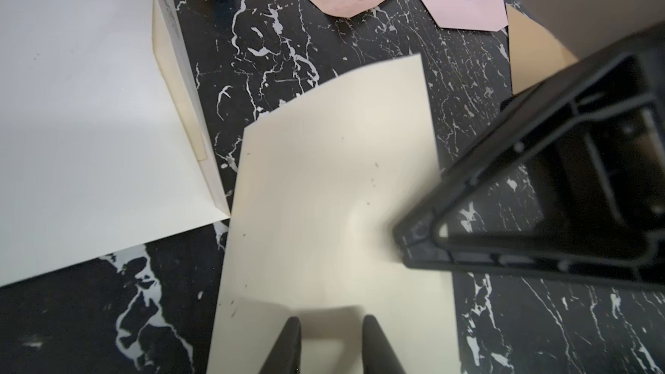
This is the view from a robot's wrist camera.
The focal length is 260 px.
Shifting the gripper to the camera's right: is that moving closer to the pink envelope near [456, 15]?
Options: yes | no
=> yes
If someone blew on the pink envelope from the side facing away from the middle of the photo, which way would it drift in the image, left or right?
Options: left | right
=> left
